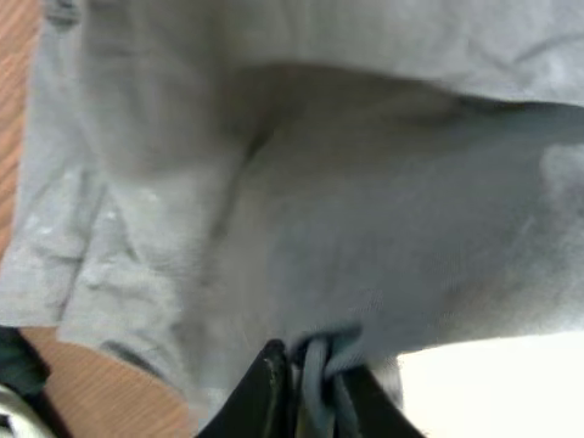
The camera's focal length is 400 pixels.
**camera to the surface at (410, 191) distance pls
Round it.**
7 in

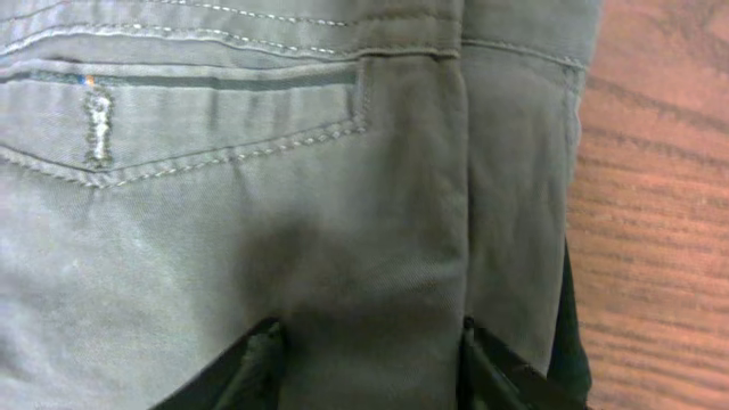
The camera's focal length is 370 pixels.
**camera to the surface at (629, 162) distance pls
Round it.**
5 in

